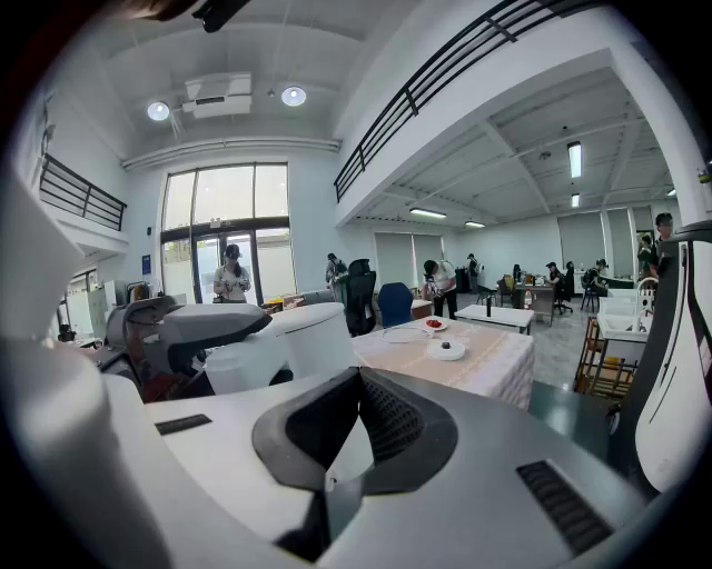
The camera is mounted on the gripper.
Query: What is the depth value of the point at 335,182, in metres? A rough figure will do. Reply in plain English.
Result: The estimated depth of the point at 335,182 from the camera is 4.21 metres.
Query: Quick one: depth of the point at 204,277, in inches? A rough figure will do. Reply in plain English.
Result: Relative to the camera, the point at 204,277 sits at a depth of 135 inches.
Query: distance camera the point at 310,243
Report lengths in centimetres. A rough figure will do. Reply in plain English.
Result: Relative to the camera, the point at 310,243 sits at a depth of 421 centimetres.
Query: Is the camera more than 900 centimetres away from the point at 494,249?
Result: No
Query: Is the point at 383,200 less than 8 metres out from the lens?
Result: Yes
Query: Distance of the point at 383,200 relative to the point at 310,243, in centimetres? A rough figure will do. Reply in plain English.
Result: The actual distance between the point at 310,243 and the point at 383,200 is close to 209 centimetres.
